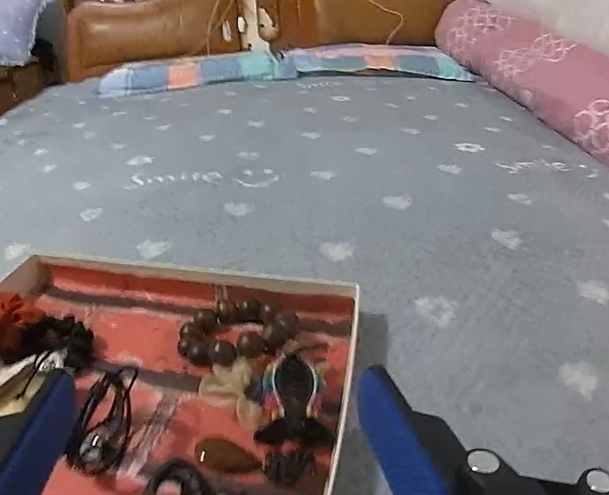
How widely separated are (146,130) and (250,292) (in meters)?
0.699

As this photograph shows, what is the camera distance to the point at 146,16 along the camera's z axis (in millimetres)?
1613

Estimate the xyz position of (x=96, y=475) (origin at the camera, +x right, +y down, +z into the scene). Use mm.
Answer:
(-123, 145, 233)

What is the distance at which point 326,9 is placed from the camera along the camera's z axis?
163.7cm

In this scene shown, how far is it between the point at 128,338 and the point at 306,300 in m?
0.153

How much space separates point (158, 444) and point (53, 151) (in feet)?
2.671

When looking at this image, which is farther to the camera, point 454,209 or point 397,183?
point 397,183

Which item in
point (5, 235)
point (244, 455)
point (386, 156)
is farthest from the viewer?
point (386, 156)

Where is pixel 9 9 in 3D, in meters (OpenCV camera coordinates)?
(-1.217, -1.059, 1.429)

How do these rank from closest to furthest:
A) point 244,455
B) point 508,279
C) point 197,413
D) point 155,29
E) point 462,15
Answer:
point 244,455, point 197,413, point 508,279, point 462,15, point 155,29

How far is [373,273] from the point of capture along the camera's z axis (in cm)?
43.3

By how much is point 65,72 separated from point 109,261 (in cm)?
175.9

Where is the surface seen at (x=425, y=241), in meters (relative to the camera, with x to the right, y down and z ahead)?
(0.134, -0.007, 0.483)

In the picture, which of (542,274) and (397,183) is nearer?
(542,274)

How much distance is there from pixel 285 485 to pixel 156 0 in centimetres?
190.3

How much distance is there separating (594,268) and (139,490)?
1.570 ft

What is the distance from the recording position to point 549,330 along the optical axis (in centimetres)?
34.9

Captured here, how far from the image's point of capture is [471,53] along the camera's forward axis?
134.8 cm

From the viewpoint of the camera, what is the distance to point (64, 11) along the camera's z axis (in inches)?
63.86

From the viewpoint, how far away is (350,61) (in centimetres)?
142.5

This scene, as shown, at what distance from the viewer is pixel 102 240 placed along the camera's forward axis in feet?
1.626

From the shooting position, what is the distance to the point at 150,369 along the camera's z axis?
12.57 inches

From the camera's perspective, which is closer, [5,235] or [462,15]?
[5,235]
